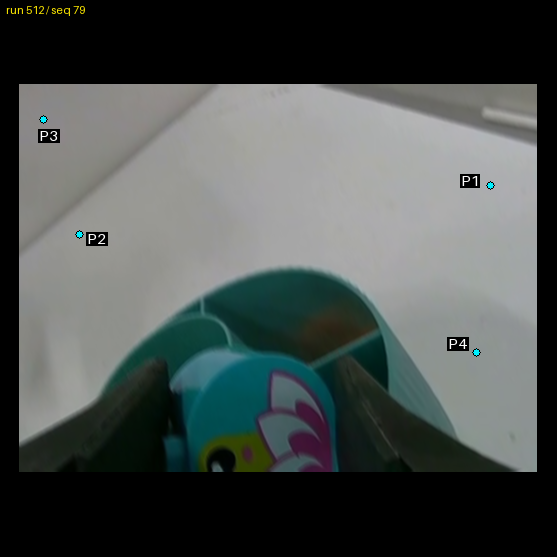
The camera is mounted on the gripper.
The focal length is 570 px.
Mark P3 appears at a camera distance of 0.81 metres.
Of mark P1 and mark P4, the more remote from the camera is mark P1.
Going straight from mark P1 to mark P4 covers 0.13 metres.
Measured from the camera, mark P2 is 0.75 metres away.
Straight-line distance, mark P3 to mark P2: 0.19 metres.
